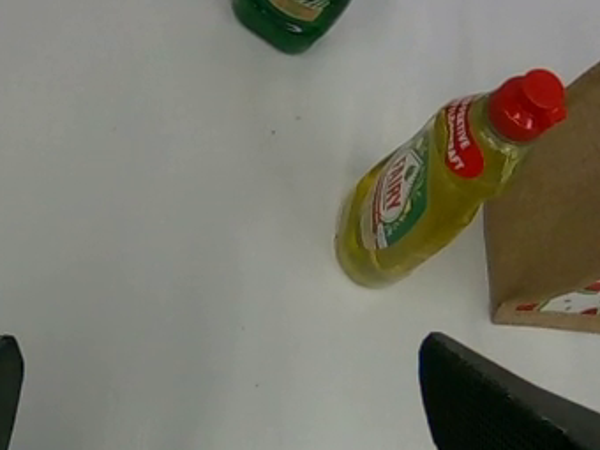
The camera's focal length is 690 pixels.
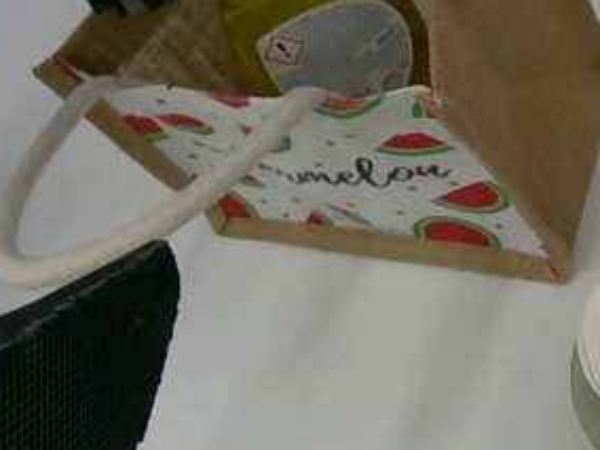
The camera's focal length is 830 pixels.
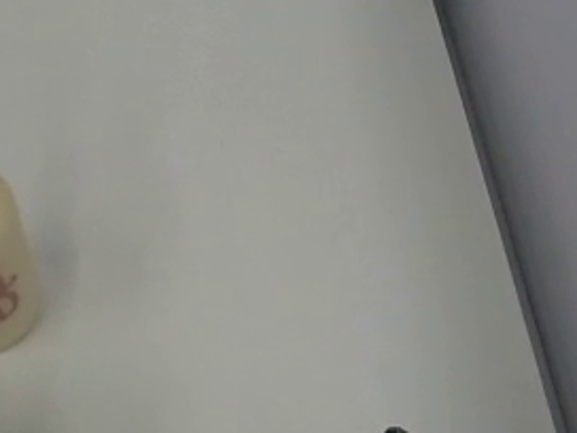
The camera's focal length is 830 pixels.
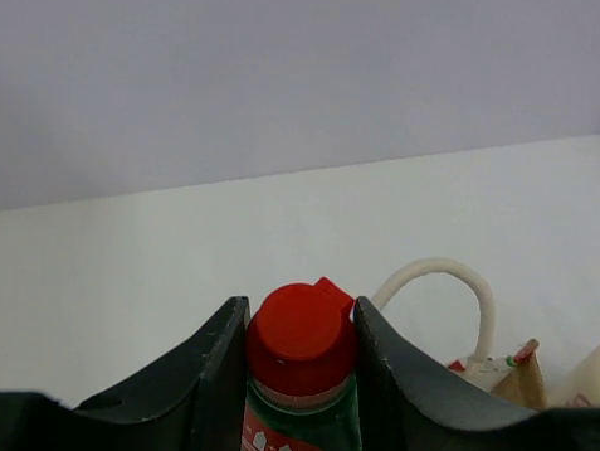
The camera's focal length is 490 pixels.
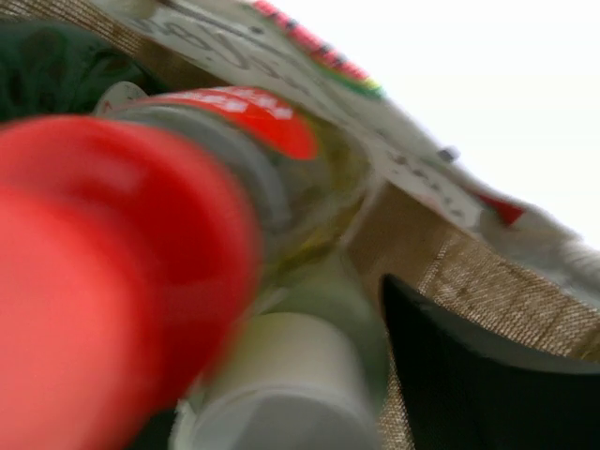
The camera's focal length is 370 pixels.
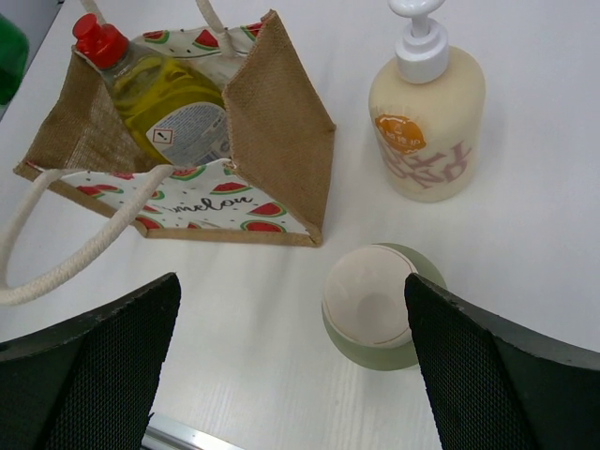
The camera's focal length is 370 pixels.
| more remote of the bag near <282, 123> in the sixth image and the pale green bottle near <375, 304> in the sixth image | bag |
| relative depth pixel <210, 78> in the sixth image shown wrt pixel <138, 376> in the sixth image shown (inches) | 9 |
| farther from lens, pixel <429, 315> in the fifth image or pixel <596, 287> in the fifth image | pixel <429, 315> in the fifth image |
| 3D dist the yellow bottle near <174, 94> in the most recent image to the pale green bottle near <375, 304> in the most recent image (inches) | 9 |
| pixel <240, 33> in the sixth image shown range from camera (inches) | 11 |
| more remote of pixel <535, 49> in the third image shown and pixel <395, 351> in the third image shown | pixel <535, 49> in the third image shown |
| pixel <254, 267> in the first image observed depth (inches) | 19 |
